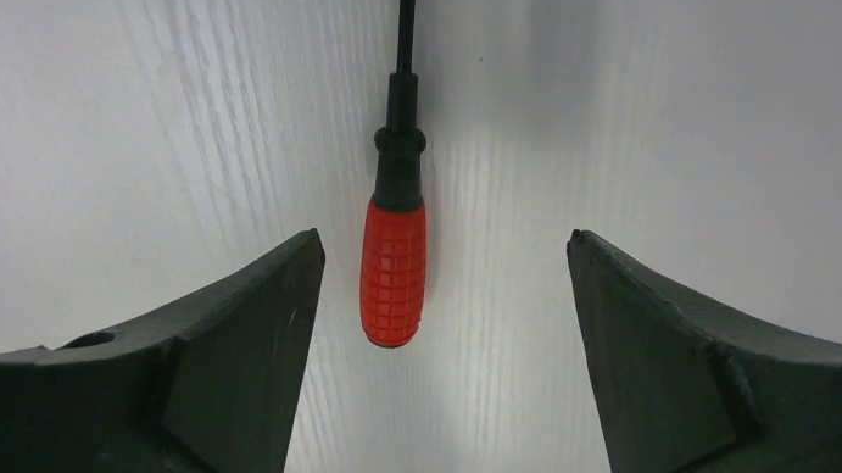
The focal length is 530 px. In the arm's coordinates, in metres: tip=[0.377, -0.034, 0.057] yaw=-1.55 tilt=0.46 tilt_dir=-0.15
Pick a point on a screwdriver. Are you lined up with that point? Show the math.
Screwdriver: pixel (400, 144)
Spot straight below the gripper: (436, 179)
Gap right in the image ≈ -0.012 m
Gap up in the image ≈ 0.018 m
Image right, in the arm's axes = (cos(yaw), sin(yaw)) = (cos(-1.55), sin(-1.55)) = (0.021, -1.000)
Image up, in the arm's axes = (-sin(yaw), cos(yaw)) = (1.000, 0.021)
Move = gap right · image right + gap up · image up = -0.012 · (0.021, -1.000) + 0.018 · (1.000, 0.021) = (0.018, 0.012) m
Target = tip + move = (0.377, -0.034) + (0.018, 0.012) = (0.395, -0.022) m
Length of the move = √(0.018² + 0.012²) = 0.022 m
Lined up (within 0.02 m)? 0.022 ≥ 0.02, so no
